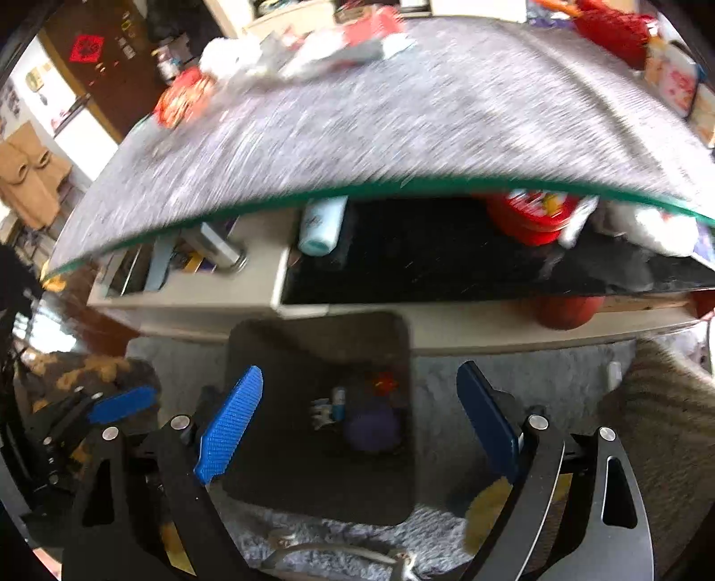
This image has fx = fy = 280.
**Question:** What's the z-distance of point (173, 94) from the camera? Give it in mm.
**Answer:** approx. 143 millimeters

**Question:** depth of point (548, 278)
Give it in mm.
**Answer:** approx. 241 millimeters

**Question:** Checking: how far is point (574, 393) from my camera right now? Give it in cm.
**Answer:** approx. 34.3 centimeters

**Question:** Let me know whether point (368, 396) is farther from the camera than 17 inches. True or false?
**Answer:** false

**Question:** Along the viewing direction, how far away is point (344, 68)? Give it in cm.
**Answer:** approx. 17.3 centimeters

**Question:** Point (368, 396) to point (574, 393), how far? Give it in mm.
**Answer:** approx. 398 millimeters

